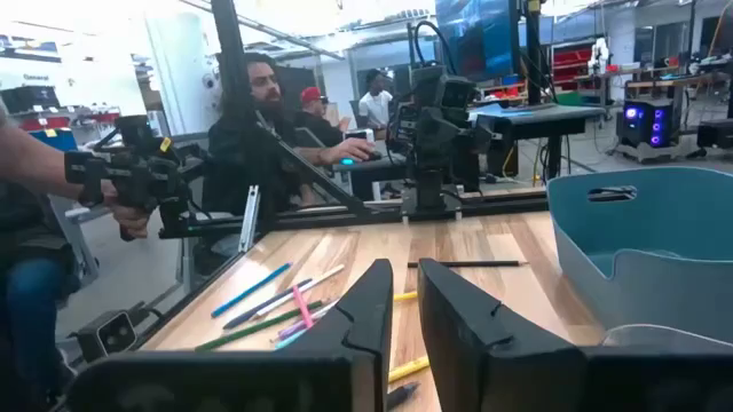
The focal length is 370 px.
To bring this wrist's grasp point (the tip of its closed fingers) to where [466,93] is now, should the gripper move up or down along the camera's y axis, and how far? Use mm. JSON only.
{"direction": "up", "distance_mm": 204}

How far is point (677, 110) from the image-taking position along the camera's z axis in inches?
155.79

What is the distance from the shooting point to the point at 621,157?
4.347 m

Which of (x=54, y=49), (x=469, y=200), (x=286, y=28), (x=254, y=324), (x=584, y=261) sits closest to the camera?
(x=584, y=261)

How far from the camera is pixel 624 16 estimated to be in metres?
4.361

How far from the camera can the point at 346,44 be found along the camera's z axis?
11.884 ft

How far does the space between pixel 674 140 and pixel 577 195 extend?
4.679m

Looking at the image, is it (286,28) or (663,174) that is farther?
(286,28)

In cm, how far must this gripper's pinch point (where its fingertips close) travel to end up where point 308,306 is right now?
40.5

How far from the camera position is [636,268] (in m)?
0.284

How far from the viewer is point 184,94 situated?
137.40 inches

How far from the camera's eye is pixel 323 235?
761mm

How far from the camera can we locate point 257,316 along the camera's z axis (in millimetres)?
484

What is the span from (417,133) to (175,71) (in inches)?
141.37

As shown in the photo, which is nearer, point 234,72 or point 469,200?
point 234,72

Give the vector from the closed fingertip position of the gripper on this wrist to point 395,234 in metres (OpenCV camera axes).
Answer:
(0.043, 0.030, 0.604)

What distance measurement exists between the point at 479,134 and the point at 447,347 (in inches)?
21.21

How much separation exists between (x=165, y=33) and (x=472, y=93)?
3.685m

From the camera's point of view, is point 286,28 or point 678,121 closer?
point 286,28

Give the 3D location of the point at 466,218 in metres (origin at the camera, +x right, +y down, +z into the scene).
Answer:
(0.199, 0.019, 0.747)

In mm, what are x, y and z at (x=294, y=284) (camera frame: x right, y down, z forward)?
(-110, 114, 561)

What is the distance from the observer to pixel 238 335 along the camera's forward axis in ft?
1.462

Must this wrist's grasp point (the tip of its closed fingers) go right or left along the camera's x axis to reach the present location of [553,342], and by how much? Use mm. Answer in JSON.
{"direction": "right", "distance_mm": 20}

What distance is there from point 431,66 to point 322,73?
335.3 centimetres

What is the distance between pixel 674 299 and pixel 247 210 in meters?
0.694

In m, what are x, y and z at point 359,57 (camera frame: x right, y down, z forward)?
(-0.083, -1.473, 3.623)

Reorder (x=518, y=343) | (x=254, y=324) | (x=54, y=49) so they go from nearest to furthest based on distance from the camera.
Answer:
(x=518, y=343) < (x=254, y=324) < (x=54, y=49)
